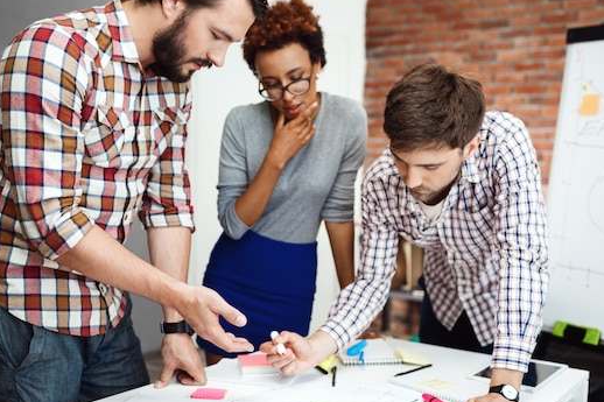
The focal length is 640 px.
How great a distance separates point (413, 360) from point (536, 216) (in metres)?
0.47

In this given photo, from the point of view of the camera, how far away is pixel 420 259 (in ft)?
13.7

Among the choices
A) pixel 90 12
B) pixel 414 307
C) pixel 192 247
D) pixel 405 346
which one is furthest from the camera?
pixel 414 307

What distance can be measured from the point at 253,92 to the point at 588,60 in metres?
2.07

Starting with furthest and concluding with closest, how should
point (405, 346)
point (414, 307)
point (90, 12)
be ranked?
point (414, 307), point (405, 346), point (90, 12)

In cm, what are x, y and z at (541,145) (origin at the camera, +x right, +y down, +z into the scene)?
(155, -36, 406)

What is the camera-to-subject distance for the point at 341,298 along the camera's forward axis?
1.62 meters

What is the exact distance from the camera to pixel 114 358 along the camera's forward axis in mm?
1442

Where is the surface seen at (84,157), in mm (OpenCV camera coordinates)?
(-428, -85, 1263)

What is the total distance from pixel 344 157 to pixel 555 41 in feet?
8.86

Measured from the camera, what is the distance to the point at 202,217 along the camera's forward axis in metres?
3.70

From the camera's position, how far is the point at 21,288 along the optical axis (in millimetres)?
1232

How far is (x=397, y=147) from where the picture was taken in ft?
4.54

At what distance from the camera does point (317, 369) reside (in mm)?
1505

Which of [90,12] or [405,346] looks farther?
[405,346]

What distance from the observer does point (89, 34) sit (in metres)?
1.21

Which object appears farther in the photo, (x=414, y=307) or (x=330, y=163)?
(x=414, y=307)

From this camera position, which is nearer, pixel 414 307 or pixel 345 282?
pixel 345 282

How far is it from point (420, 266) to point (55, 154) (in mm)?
3354

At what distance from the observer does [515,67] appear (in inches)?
163

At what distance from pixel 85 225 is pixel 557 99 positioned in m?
3.58

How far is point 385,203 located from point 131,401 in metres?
0.75

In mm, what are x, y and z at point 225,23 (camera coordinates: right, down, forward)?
(-154, -358, 1284)
